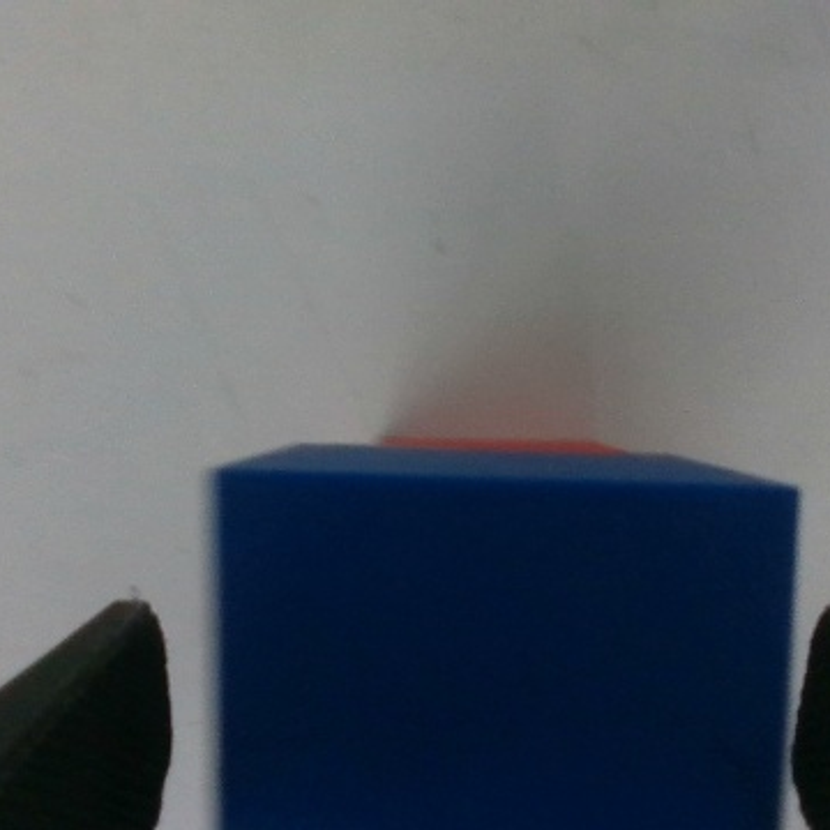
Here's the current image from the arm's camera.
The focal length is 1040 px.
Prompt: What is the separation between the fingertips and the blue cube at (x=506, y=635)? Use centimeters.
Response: 0.9 centimeters.

